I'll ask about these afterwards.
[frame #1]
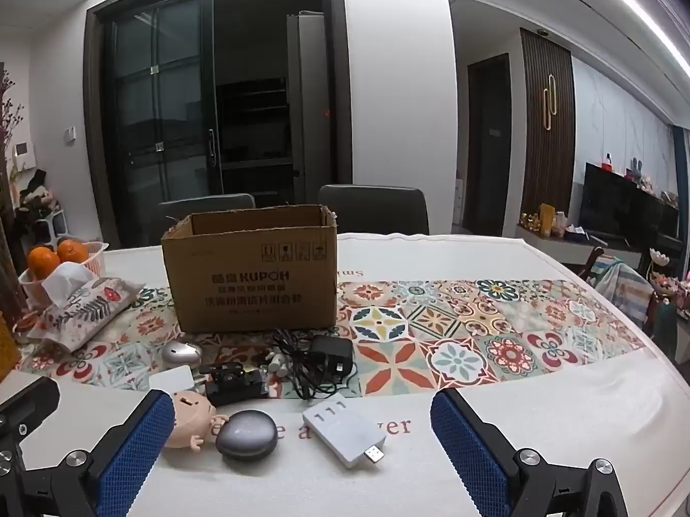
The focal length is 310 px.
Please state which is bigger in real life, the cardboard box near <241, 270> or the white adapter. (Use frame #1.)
The cardboard box.

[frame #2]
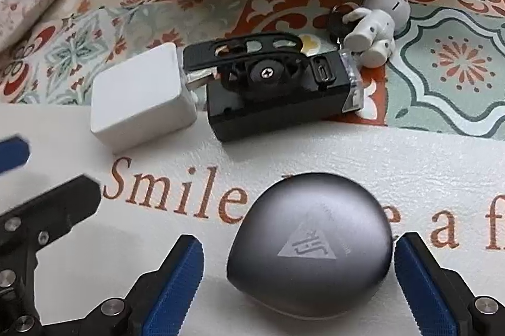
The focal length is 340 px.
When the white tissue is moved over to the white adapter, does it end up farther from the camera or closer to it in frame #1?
Closer.

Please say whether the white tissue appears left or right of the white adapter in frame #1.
Left.

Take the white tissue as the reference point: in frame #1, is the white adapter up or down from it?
Down.

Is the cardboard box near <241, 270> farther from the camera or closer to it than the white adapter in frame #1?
Farther.

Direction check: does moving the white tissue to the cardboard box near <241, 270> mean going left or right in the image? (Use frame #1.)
Right.

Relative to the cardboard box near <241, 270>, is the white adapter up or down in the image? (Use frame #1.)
Down.

